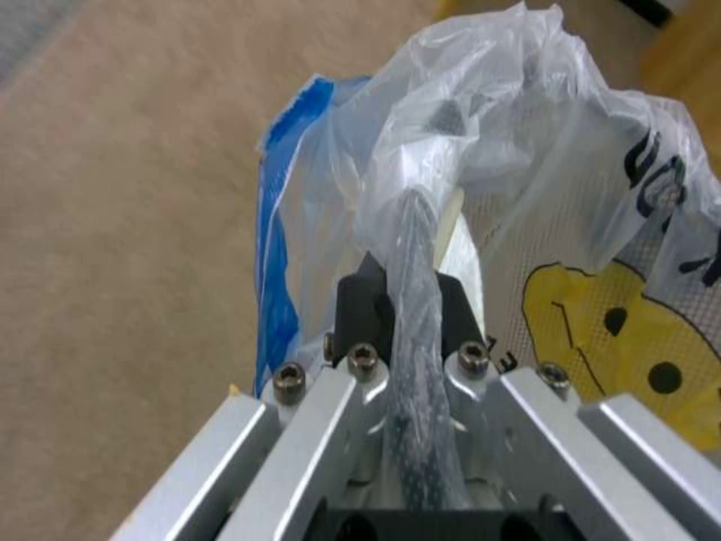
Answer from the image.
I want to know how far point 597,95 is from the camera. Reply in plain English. Point 597,95 has a depth from the camera of 15.8 centimeters.
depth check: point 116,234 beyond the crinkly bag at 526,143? yep
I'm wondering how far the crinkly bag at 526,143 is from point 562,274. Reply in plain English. From point 562,274 to the crinkly bag at 526,143 it is 7.3 centimeters.
